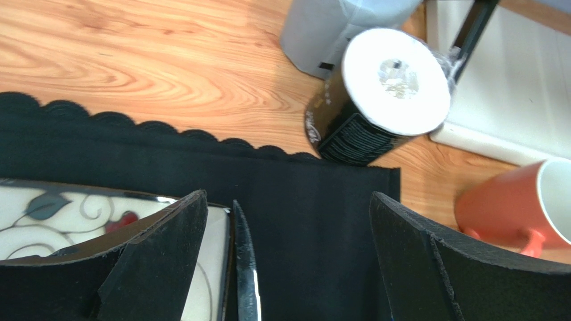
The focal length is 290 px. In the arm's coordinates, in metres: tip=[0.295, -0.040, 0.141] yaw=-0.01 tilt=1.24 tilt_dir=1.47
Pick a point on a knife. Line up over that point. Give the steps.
Knife: pixel (245, 267)
Where the gripper would land: (251, 229)
Gap right in the image ≈ -0.003 m
Gap up in the image ≈ -0.033 m
Image right, in the arm's axes = (cos(yaw), sin(yaw)) = (cos(-0.01), sin(-0.01)) = (1.000, -0.010)
Image up, in the arm's axes = (-sin(yaw), cos(yaw)) = (0.010, 1.000)
Move = gap right * image right + gap up * image up = -0.003 * (1.000, -0.010) + (-0.033) * (0.010, 1.000) = (-0.003, -0.033) m
Target = tip + move = (0.295, -0.040) + (-0.003, -0.033) = (0.292, -0.073) m
Length of the move = sqrt((-0.003)^2 + (-0.033)^2) = 0.033 m
Lined up to begin with (within 0.02 m)? 0.033 >= 0.02, so no
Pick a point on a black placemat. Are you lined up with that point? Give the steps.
Black placemat: pixel (315, 220)
Where the gripper would land: (251, 229)
Gap right in the image ≈ 0.060 m
Gap up in the image ≈ 0.011 m
Image right, in the arm's axes = (cos(yaw), sin(yaw)) = (cos(-0.01), sin(-0.01)) = (1.000, -0.010)
Image up, in the arm's axes = (-sin(yaw), cos(yaw)) = (0.010, 1.000)
Move = gap right * image right + gap up * image up = 0.060 * (1.000, -0.010) + 0.011 * (0.010, 1.000) = (0.060, 0.010) m
Target = tip + move = (0.295, -0.040) + (0.060, 0.010) = (0.355, -0.030) m
Length of the move = sqrt(0.060^2 + 0.010^2) = 0.061 m
Lined up (within 0.02 m)? 0.061 >= 0.02, so no
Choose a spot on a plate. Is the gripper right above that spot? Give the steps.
Plate: pixel (54, 220)
Where the gripper would land: (251, 229)
Gap right in the image ≈ -0.148 m
Gap up in the image ≈ -0.003 m
Image right, in the arm's axes = (cos(yaw), sin(yaw)) = (cos(-0.01), sin(-0.01)) = (1.000, -0.010)
Image up, in the arm's axes = (-sin(yaw), cos(yaw)) = (0.010, 1.000)
Move = gap right * image right + gap up * image up = -0.148 * (1.000, -0.010) + (-0.003) * (0.010, 1.000) = (-0.148, -0.002) m
Target = tip + move = (0.295, -0.040) + (-0.148, -0.002) = (0.147, -0.042) m
Length of the move = sqrt((-0.148)^2 + (-0.002)^2) = 0.148 m
Lined up (within 0.02 m)? 0.148 >= 0.02, so no
